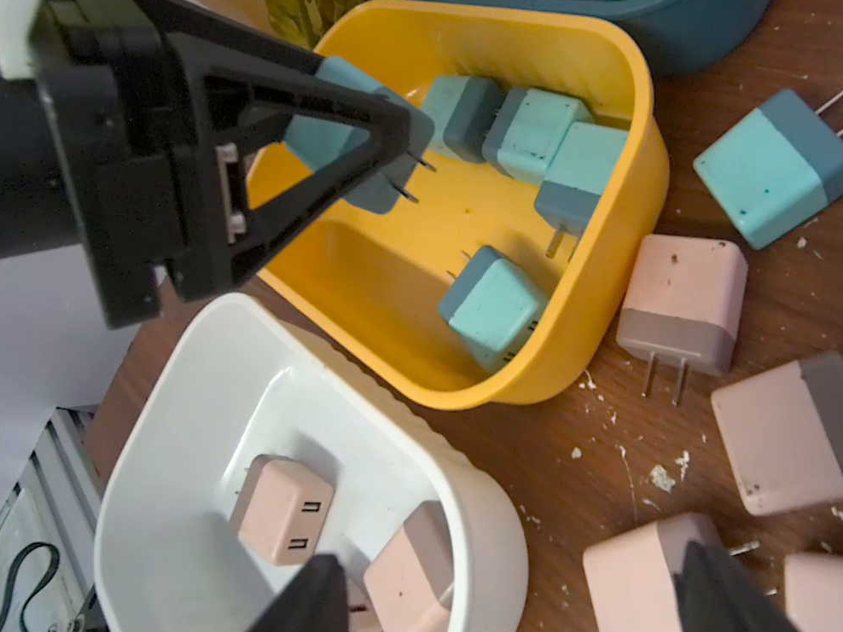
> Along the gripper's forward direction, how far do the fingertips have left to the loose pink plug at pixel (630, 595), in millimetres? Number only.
68
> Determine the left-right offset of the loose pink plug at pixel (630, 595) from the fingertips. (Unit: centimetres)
right by 4.6
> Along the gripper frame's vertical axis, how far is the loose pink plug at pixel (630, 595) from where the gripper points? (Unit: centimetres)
down by 10.0
